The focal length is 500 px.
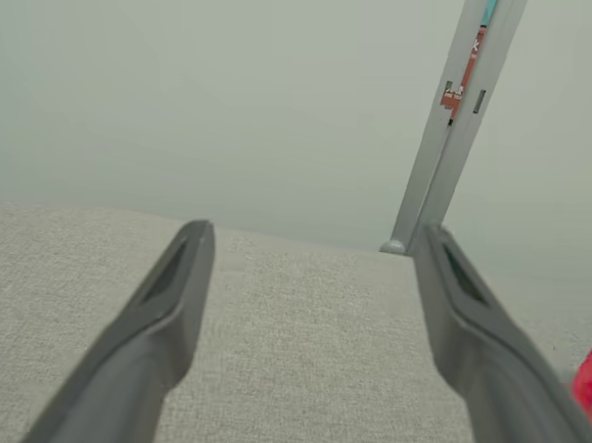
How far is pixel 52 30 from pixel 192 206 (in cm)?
31.0

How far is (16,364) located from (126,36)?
1.683ft

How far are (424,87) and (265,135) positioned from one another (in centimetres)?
23.5

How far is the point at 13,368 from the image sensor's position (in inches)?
10.75

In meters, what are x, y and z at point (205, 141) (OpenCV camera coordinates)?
(-0.133, -0.118, 0.727)

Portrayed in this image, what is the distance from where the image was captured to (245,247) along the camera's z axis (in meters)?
0.44

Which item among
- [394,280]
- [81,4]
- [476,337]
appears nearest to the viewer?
[476,337]

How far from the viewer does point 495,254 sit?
2.671ft

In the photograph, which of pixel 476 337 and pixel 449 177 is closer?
pixel 476 337

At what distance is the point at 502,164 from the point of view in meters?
0.75

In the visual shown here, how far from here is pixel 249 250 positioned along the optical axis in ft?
1.44

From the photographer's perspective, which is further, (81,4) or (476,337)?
(81,4)

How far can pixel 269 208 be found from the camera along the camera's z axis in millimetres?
775

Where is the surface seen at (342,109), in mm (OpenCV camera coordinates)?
(65, -160, 708)

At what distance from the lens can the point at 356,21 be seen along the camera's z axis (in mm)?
656

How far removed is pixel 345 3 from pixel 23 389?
0.58 m

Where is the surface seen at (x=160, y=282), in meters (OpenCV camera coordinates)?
(-0.024, 0.011, 0.089)

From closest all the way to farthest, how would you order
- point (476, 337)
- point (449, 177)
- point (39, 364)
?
point (476, 337) < point (39, 364) < point (449, 177)

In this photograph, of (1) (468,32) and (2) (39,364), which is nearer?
(2) (39,364)

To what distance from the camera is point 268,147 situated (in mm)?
732

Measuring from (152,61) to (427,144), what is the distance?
16.05 inches

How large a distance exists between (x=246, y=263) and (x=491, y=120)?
0.48 meters

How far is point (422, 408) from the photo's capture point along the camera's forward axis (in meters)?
0.30
